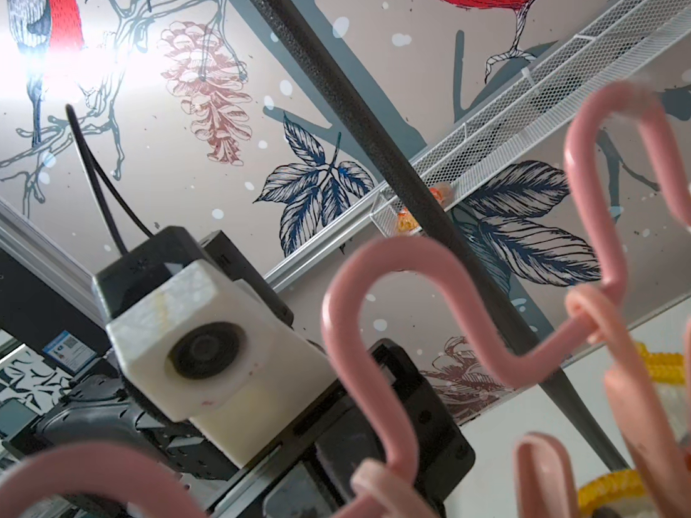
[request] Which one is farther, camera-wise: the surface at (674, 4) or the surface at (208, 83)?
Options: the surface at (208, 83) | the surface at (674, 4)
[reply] the surface at (208, 83)
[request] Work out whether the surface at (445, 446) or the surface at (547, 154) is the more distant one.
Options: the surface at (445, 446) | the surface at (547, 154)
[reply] the surface at (547, 154)
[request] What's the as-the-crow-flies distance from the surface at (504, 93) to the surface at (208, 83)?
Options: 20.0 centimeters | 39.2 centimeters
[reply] 39.2 centimeters
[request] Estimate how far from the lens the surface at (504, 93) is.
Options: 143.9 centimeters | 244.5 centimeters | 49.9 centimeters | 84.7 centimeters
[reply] 49.9 centimeters
